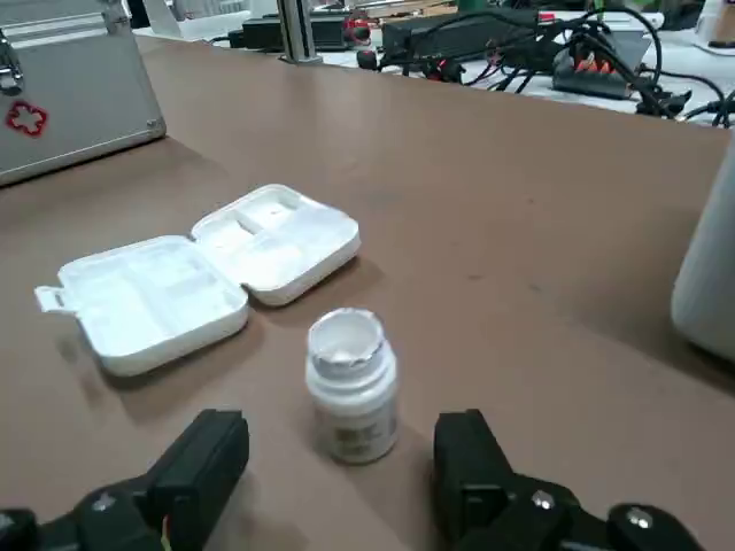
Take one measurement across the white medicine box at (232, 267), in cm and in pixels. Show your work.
Actual size ≈ 15.3 cm
Endpoints: (82, 326), (353, 220)
Size in the image = √((353 − 82)² + (326 − 220)²) = 291 px
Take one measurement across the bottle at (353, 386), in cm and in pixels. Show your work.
Actual size ≈ 3.1 cm
Endpoints: (307, 386), (397, 386)
Size in the image = 397 − 307 = 90 px
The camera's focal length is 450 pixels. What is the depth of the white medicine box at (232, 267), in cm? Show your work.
Distance = focal length × actual size / size in the image = 450 × 15.3 / 291 = 23.7 cm
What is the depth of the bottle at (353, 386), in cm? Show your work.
Distance = focal length × actual size / size in the image = 450 × 3.1 / 90 = 15.5 cm
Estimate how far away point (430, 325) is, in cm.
23.0
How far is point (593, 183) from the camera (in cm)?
34.1
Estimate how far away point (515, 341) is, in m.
0.216
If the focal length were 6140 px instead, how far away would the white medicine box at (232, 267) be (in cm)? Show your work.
Distance = focal length × actual size / size in the image = 6140 × 15.3 / 291 = 322.8 cm
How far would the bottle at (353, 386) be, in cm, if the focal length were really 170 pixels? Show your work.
Distance = focal length × actual size / size in the image = 170 × 3.1 / 90 = 5.9 cm
